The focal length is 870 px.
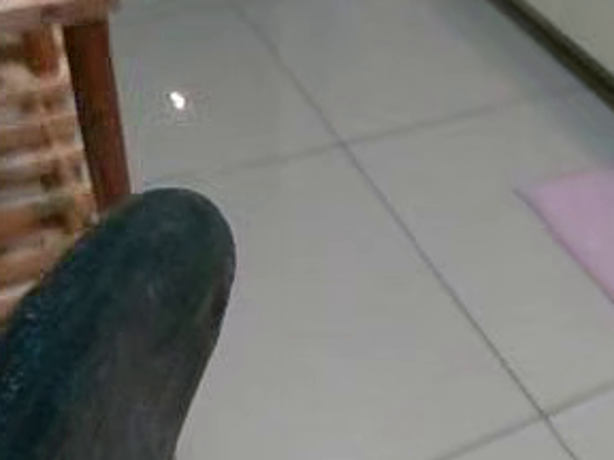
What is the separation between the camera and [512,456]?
909 mm

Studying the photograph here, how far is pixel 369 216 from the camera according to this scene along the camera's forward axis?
1167 millimetres

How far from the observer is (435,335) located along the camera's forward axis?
1.02 meters

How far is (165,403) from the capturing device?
0.09m

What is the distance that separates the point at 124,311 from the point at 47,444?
0.02m

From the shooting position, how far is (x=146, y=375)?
0.264 feet

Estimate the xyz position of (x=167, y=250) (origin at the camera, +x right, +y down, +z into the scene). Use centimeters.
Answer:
(-1.4, 0.2, 8.9)

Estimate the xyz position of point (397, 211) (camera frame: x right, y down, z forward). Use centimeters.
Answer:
(12.5, -2.5, 116.9)

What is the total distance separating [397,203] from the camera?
1.19 meters

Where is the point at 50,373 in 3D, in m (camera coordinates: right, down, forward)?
(-0.019, 0.011, 0.068)

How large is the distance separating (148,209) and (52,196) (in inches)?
21.83

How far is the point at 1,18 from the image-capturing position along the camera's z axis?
413 mm

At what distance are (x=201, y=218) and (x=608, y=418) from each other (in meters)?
0.93

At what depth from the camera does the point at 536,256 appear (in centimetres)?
111.7

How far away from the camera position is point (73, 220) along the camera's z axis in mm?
627
